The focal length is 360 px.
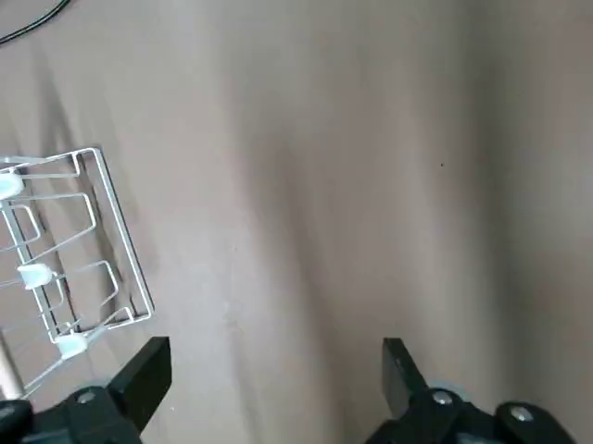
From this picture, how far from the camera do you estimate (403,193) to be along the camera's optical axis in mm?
484

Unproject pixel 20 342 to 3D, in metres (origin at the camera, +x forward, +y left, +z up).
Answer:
(0.471, 0.366, -0.153)

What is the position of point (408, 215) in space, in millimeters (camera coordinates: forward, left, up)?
(489, -150, 16)

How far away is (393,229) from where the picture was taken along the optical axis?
1.607 feet

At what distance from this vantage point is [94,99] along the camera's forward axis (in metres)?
0.439

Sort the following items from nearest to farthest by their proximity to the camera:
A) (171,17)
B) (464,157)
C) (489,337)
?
(171,17) → (464,157) → (489,337)

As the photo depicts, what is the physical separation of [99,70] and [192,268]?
27.0 centimetres

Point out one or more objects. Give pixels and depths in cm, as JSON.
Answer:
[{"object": "rack", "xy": [69, 259], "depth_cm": 46.2}]

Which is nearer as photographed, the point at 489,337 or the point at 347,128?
the point at 347,128

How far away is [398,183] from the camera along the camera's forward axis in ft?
1.580

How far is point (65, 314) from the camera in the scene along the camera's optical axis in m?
0.468

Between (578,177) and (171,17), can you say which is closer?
(171,17)

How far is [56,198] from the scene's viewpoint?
44.7cm

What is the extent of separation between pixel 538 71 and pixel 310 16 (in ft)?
1.023

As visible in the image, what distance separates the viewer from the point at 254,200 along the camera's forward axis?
1.544 ft

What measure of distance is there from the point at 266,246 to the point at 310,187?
0.098 meters

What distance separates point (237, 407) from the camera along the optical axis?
509mm

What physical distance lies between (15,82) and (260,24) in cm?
30.5
